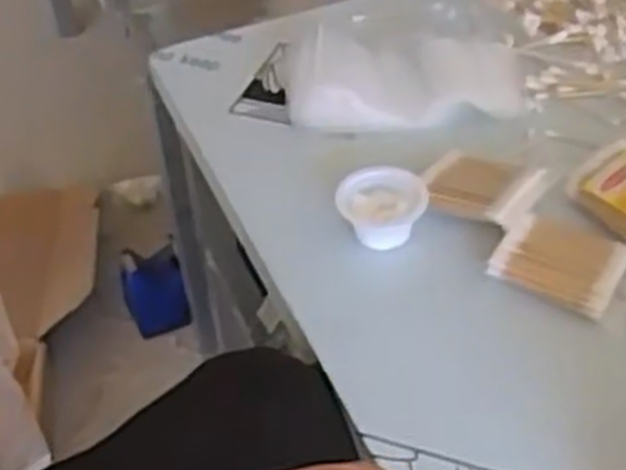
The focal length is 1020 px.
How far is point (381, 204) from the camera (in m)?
0.61
